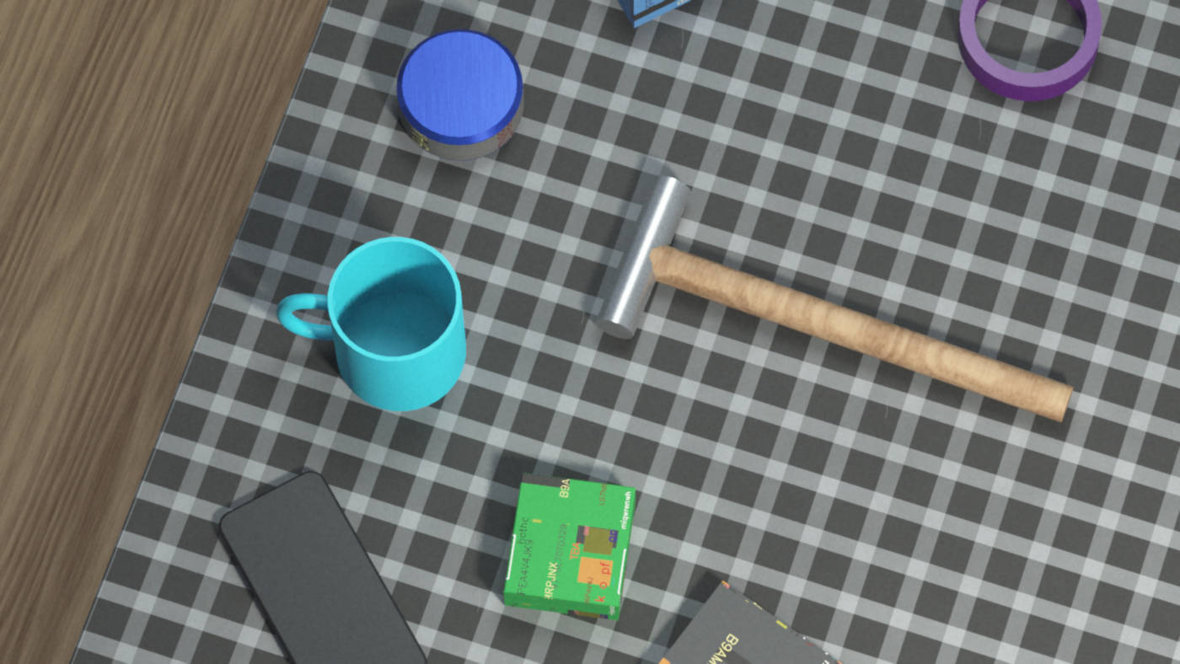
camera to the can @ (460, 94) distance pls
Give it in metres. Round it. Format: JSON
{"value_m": 3.2}
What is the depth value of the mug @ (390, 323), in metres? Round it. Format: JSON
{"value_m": 3.2}
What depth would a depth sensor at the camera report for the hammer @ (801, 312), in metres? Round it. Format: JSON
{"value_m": 3.2}
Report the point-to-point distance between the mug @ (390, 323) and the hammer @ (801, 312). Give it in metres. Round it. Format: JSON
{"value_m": 0.3}
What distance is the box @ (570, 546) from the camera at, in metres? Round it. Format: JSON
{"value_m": 3.1}
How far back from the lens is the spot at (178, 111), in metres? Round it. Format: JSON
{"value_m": 4.1}
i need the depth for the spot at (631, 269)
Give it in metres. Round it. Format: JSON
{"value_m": 3.2}
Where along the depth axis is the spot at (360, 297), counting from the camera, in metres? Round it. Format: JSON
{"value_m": 3.2}
